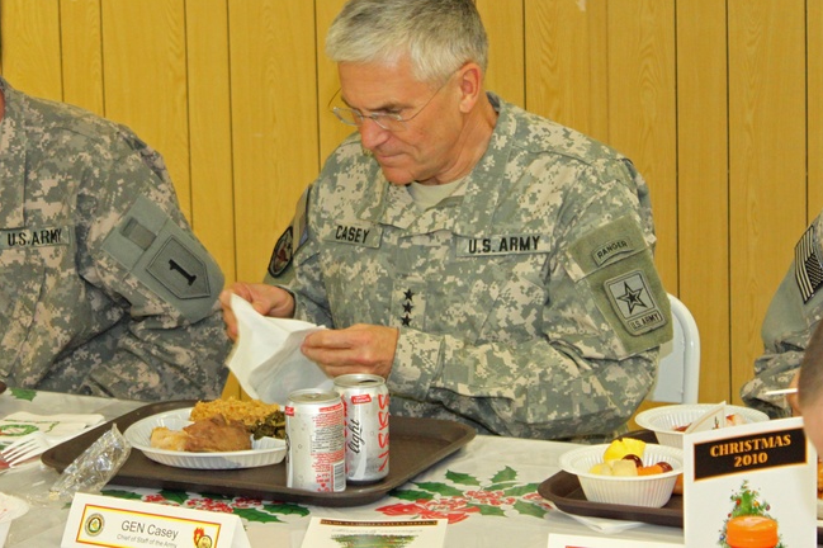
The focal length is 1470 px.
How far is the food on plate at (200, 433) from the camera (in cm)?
218.9
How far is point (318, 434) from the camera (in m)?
2.027
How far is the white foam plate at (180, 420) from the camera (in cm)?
216.4
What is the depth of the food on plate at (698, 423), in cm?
206.4
